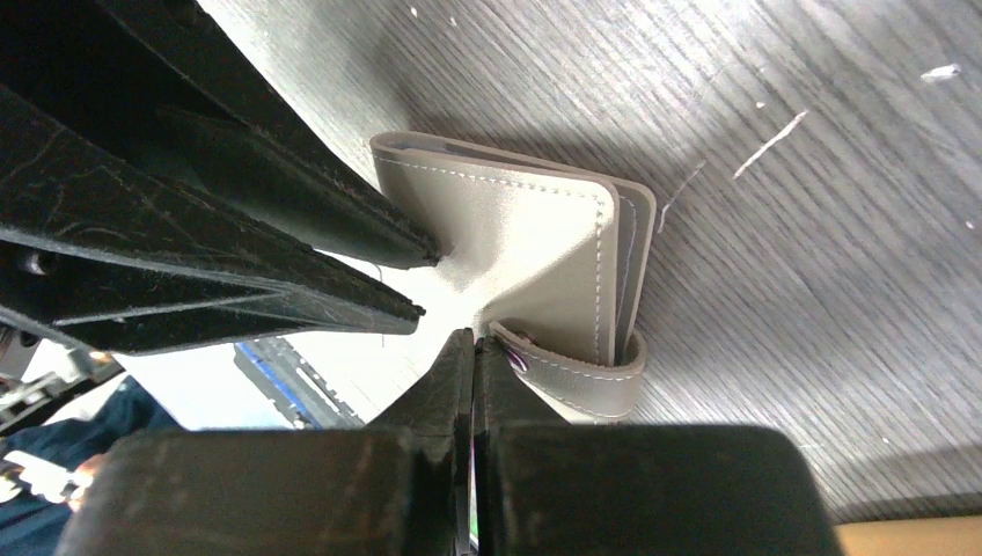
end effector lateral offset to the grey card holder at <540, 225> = right 0.6 inches
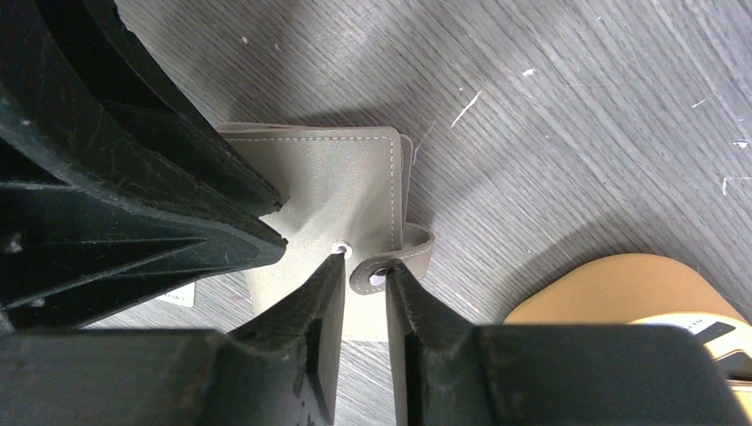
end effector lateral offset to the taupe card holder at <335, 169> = left 0.4 inches
